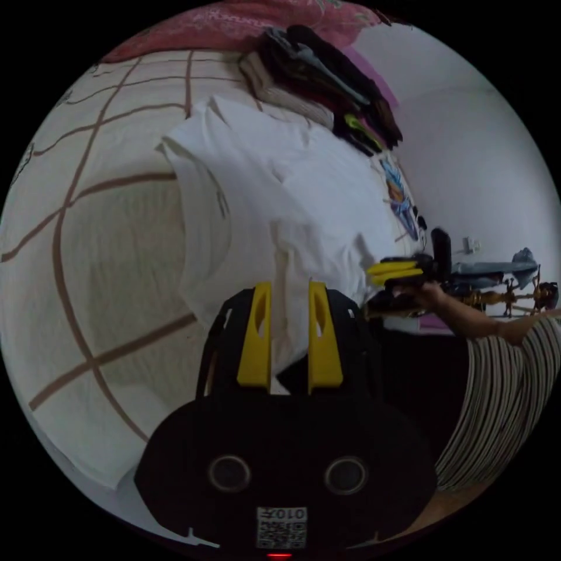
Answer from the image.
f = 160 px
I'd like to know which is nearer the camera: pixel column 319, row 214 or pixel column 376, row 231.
Pixel column 319, row 214 is the nearer one.
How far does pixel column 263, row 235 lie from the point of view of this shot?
23.4 cm or so.
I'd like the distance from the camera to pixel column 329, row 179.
Its depth is about 34.9 cm.
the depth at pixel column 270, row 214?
Somewhere near 24.3 cm.
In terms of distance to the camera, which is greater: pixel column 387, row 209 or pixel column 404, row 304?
That's pixel column 404, row 304.
